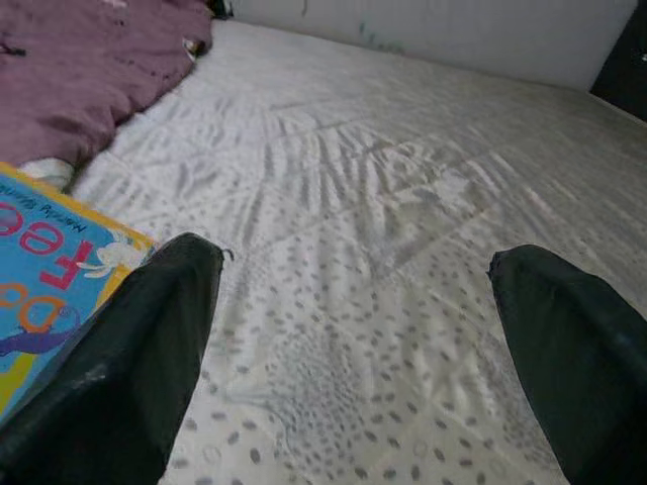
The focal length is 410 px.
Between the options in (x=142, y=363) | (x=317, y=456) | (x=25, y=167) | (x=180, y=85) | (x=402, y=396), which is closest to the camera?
(x=142, y=363)

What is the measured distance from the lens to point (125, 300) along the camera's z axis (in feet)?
0.218

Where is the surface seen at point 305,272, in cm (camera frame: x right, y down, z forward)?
(-1.5, 3.0, 36.7)

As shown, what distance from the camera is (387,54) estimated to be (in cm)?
131.7

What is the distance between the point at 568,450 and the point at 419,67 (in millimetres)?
1324

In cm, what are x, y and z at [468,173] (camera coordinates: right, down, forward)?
(22.2, -9.9, 62.9)

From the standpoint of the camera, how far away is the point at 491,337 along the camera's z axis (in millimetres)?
342

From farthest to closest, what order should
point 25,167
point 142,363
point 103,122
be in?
point 103,122 > point 25,167 > point 142,363

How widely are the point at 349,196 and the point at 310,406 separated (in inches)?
11.26

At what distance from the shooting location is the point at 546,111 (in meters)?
1.115

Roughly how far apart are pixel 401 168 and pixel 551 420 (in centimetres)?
54.2

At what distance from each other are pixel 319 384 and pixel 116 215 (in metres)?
0.249

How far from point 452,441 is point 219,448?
0.467 feet

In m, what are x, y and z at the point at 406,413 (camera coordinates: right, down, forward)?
(0.055, 0.115, 0.269)

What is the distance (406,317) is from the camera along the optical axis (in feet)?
1.122

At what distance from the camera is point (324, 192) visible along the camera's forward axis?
1.619 feet

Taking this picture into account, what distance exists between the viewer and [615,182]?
0.746m

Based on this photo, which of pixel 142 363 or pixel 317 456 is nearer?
pixel 142 363

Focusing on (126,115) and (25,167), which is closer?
(25,167)

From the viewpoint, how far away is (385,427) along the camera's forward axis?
0.844 ft

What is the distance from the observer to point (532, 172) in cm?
69.1

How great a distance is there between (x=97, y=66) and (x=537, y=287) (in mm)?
721

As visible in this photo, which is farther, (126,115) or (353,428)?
(126,115)
